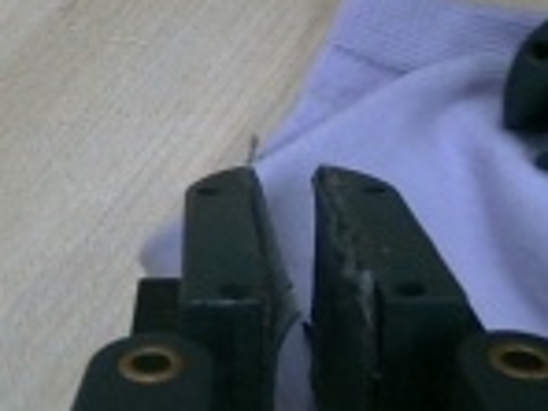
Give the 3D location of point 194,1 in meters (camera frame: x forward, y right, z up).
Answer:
(0.152, -0.015, 0.039)

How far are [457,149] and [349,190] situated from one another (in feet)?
0.11

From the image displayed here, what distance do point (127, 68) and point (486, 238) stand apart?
0.07 meters

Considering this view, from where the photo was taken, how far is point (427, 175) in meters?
0.12

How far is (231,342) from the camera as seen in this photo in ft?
0.23

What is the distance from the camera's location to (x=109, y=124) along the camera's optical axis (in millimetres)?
138

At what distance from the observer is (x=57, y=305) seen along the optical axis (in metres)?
0.12

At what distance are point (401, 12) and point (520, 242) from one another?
0.05m

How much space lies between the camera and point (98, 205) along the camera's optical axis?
0.13 metres

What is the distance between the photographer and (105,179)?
134 millimetres

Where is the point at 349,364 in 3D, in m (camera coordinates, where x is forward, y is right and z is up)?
(0.078, 0.007, -0.015)

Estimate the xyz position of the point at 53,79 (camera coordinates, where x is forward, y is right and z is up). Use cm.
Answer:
(14.1, -3.9, 2.3)

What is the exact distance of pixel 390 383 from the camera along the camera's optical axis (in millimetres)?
72

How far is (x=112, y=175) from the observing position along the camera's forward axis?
0.441ft

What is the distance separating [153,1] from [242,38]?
0.02 m

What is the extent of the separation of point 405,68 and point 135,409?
0.09 meters

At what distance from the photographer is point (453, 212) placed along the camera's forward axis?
11.5cm
